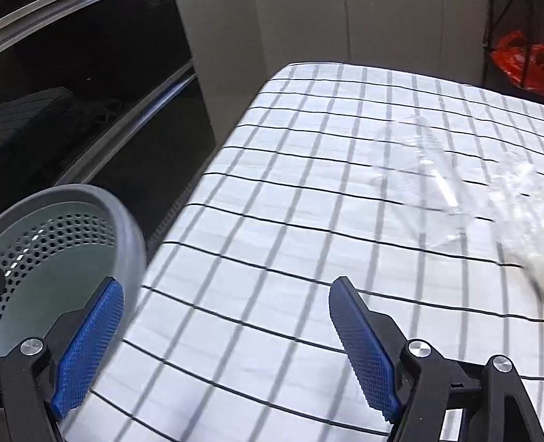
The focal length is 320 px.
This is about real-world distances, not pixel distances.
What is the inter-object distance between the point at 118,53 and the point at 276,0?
75.8cm

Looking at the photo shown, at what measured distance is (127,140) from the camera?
1.968 feet

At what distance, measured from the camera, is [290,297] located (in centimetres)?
22.5

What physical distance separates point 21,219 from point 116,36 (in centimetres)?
40.9

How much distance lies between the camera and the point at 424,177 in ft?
0.954

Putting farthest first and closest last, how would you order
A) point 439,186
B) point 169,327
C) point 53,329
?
point 439,186, point 169,327, point 53,329

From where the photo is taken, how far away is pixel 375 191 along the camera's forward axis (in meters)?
0.286

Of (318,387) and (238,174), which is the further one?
(238,174)

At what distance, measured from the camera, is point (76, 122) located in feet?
1.515

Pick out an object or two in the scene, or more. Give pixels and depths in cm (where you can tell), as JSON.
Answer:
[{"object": "black metal rack", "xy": [534, 9]}, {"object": "red bag", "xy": [526, 61]}, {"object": "crushed clear plastic bottle", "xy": [534, 216]}, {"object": "checked tablecloth", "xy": [276, 216], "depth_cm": 27.8}]

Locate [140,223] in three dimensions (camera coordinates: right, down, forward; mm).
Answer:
(-305, 7, 699)

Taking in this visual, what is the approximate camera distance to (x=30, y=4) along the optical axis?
0.960 feet

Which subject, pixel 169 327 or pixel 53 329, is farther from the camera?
pixel 169 327

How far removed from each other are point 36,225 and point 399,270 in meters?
0.405

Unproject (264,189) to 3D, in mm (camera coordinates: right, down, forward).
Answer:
(-7, -30, 302)

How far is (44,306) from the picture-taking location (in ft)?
1.181

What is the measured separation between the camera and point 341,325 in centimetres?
10.9

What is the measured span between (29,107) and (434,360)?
55.0 centimetres
